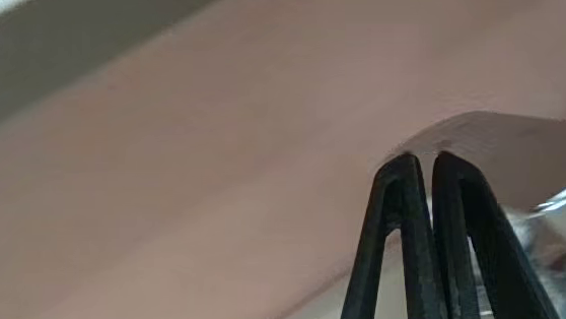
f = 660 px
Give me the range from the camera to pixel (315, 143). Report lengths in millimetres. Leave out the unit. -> 272
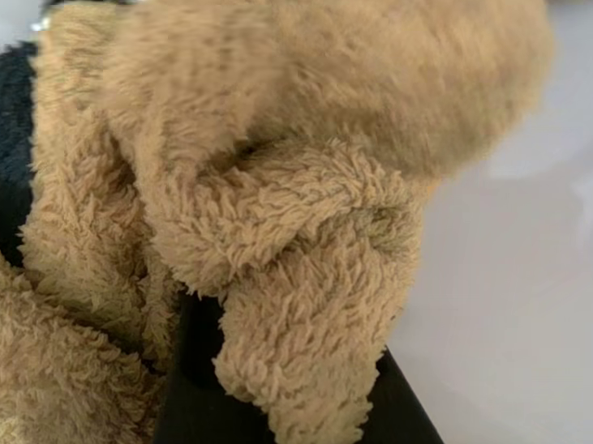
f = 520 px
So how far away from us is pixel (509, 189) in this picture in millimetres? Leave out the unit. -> 124
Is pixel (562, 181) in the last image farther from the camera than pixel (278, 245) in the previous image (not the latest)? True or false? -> false
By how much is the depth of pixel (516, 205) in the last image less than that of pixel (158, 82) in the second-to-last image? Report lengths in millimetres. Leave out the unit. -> 113
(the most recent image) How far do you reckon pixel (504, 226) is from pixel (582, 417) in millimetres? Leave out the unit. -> 52
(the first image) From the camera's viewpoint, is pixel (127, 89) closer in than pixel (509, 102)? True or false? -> true
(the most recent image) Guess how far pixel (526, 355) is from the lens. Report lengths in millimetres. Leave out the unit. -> 130
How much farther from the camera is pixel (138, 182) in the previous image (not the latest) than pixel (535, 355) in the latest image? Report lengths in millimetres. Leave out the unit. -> 121
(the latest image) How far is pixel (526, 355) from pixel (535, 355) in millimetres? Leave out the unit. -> 2
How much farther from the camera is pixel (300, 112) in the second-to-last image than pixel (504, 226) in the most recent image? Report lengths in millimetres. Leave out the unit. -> 137
